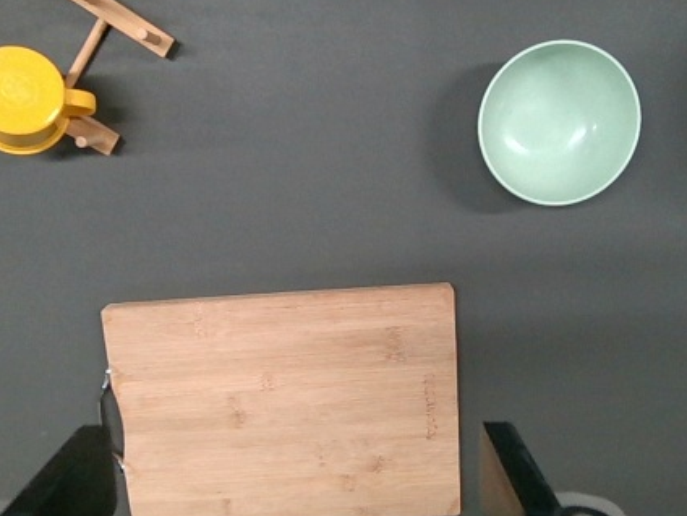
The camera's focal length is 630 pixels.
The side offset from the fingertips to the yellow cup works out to 22 cm left.
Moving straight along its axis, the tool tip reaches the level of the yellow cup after 31 cm.
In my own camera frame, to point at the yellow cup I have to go up.
